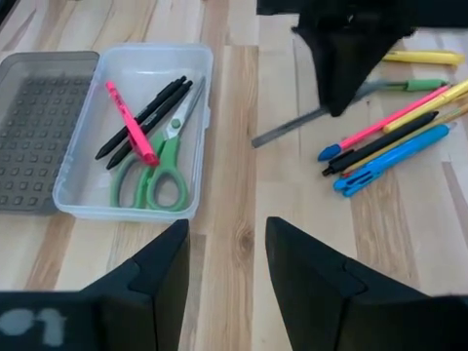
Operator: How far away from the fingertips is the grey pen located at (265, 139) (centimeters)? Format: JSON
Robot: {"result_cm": 24.2}
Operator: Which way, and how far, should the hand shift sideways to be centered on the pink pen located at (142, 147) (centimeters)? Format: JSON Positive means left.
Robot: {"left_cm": 7.0}
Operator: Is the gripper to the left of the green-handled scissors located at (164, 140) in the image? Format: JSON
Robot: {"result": false}
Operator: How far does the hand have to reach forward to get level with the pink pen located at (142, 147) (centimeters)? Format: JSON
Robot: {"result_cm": 21.0}
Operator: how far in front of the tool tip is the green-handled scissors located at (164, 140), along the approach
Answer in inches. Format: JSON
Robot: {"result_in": 9.1}
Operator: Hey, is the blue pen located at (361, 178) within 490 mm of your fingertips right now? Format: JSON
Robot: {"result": true}
